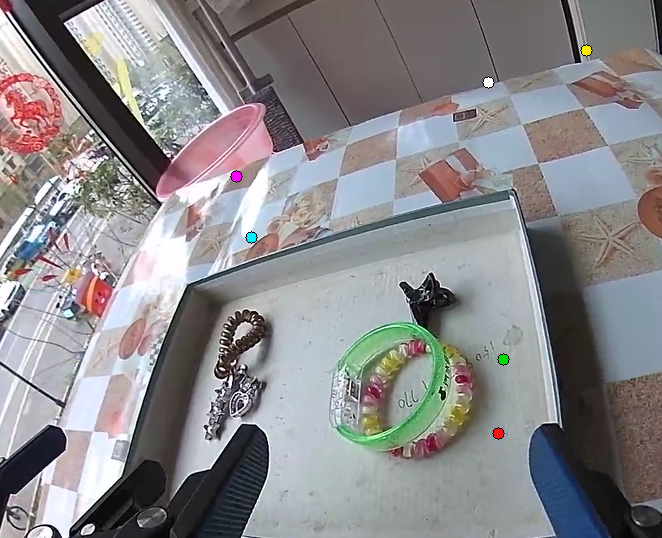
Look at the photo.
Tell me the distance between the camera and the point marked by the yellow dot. 1.054 m.
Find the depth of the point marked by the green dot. 0.217 m.
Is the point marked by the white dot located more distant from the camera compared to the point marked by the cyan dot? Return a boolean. True
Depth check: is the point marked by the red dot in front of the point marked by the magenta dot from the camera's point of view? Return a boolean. True
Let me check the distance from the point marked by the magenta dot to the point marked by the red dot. 0.496 m.
